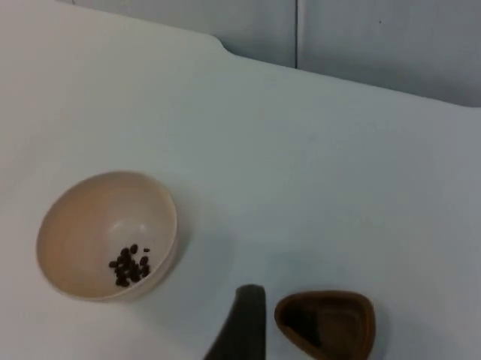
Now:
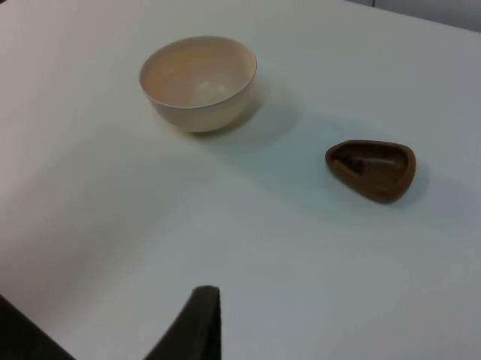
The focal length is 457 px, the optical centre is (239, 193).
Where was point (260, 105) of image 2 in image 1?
[189, 236]
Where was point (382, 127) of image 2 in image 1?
[329, 252]
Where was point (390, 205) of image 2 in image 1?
out of view
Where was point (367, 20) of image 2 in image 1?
[291, 91]
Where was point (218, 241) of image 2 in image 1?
out of view
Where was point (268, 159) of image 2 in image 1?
[210, 321]
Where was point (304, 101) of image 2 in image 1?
[237, 224]
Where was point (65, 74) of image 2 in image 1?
out of view
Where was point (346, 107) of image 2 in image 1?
[286, 227]
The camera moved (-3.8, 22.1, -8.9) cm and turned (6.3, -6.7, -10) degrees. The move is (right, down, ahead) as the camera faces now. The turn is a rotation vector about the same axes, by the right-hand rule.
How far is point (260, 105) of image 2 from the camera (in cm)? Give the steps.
Match in image 1: (189, 236)
Lens distortion: small
With the camera's turn undone = (189, 236) rotated by (-6.3, 6.7, 10) degrees = (231, 282)
Shift in y = 282 - 105 = 177 px
Pixels from centre = 282 - 193 = 89 px
Depth = (focal length * move down - pixels from centre * move ahead) / shift = (457 * 22.1 - 89 * (-8.9)) / 177 = (10099.7 - (-792.1)) / 177 = 10891.8 / 177 = 61.5 cm
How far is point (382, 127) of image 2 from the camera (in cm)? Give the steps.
Match in image 1: (329, 252)
Lens distortion: small
With the camera's turn undone = (329, 252) rotated by (-6.3, 6.7, 10) degrees = (372, 327)
Shift in y = 327 - 127 = 200 px
Pixels from centre = 327 - 193 = 134 px
Depth = (focal length * move down - pixels from centre * move ahead) / shift = (457 * 22.1 - 134 * (-8.9)) / 200 = (10099.7 - (-1192.6)) / 200 = 11292.3 / 200 = 56.5 cm
